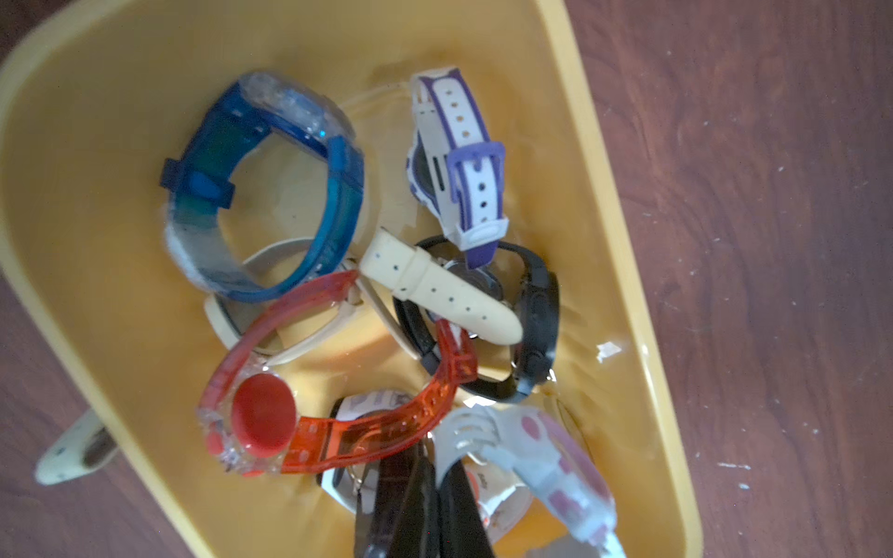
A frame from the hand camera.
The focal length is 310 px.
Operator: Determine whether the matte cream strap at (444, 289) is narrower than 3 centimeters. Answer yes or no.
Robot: yes
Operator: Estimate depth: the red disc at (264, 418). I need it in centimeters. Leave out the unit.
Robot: 11.7
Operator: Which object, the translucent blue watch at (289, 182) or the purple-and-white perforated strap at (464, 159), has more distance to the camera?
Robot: translucent blue watch
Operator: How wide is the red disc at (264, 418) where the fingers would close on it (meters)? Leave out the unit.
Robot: 0.024
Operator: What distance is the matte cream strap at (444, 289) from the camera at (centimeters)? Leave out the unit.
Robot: 10.3
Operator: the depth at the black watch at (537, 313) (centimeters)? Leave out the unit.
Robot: 11.5
